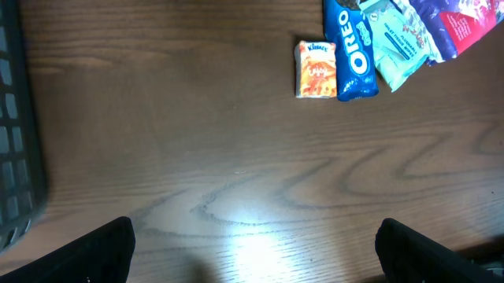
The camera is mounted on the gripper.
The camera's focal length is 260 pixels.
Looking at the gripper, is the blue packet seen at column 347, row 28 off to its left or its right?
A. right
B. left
A
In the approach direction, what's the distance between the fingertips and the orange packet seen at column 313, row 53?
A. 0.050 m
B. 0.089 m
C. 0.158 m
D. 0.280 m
D
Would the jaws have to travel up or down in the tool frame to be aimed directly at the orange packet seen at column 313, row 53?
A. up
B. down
A
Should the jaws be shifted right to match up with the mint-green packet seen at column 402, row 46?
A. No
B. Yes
B
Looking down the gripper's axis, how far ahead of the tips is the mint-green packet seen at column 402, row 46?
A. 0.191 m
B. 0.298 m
B
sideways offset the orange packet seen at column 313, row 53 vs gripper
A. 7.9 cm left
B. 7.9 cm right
B
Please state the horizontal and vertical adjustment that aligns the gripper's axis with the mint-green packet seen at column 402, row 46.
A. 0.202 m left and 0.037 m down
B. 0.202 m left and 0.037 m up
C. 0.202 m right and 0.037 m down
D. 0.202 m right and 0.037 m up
D
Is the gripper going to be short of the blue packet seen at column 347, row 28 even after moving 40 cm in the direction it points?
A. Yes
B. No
B
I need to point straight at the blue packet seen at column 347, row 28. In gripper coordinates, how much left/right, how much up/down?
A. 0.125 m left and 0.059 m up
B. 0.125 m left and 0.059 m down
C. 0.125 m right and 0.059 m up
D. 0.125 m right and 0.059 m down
C
